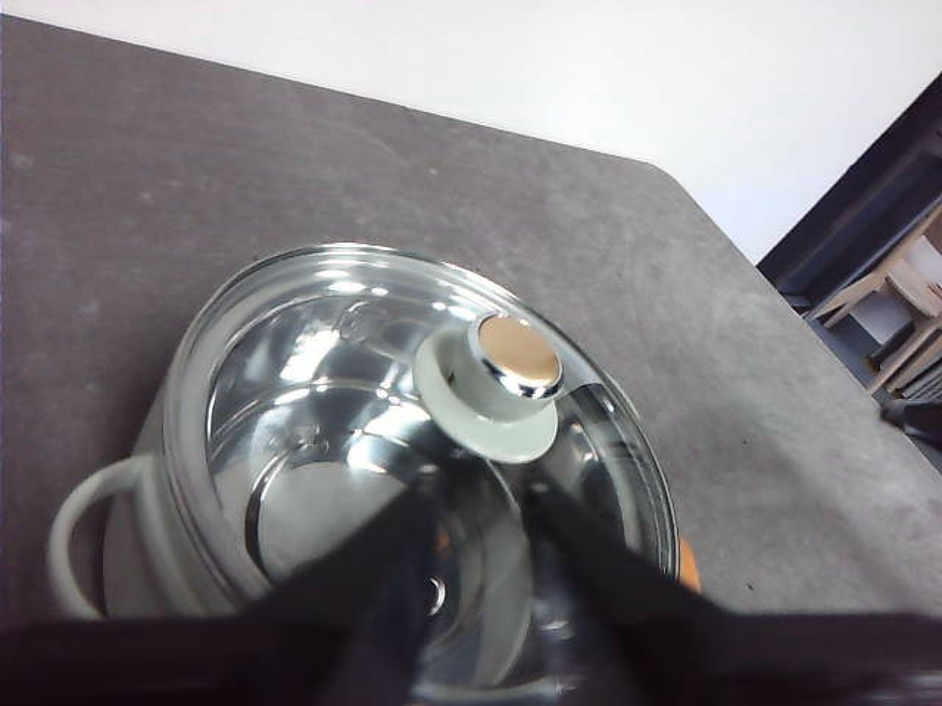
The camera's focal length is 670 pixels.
Question: Distance of the handle at 119,477 from the gripper fingertips? Use mm.
Answer: roughly 167 mm

Question: How far is the lid at 345,371 laterally from where the fingertips are? Use mm.
Answer: From here, 75 mm to the left.

Question: If the hand keeps moving straight where it points, how far until the fingertips are level with the lid at 345,371? Use mm.
Answer: 226 mm along the approach axis.

